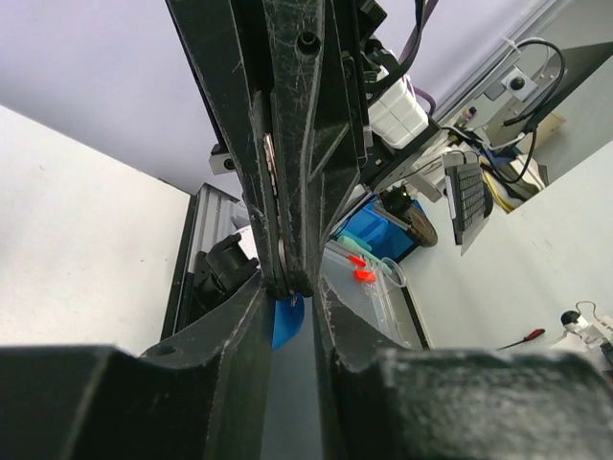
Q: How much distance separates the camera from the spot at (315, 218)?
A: It's about 13.6 cm away.
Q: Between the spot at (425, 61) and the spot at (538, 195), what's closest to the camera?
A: The spot at (425, 61).
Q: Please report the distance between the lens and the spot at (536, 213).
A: The spot at (536, 213) sits about 226.7 cm away.
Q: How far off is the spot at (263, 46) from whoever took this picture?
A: Estimated at 13.1 cm.
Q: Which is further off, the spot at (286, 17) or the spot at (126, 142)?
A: The spot at (126, 142), I'd say.
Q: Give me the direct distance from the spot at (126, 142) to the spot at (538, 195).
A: Around 237.3 cm.
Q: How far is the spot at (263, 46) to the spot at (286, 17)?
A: It comes to 1.3 cm.
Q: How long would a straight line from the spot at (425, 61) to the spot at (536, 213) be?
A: Somewhere around 198.5 cm.
